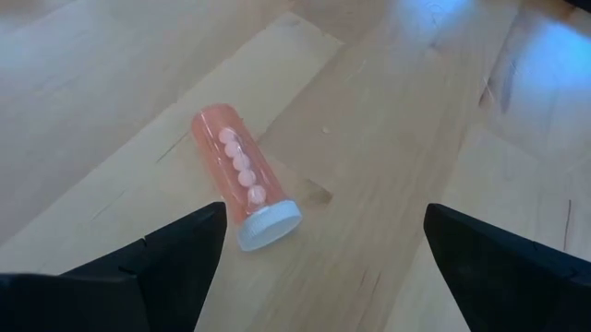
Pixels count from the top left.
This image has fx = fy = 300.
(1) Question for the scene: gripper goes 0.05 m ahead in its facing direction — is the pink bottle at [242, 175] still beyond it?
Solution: No
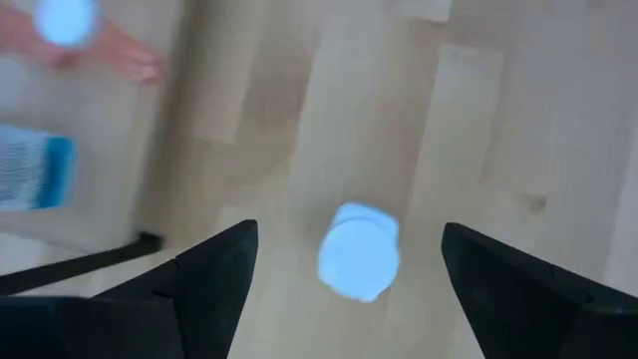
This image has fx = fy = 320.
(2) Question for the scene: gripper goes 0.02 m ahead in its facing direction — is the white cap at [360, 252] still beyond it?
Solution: Yes
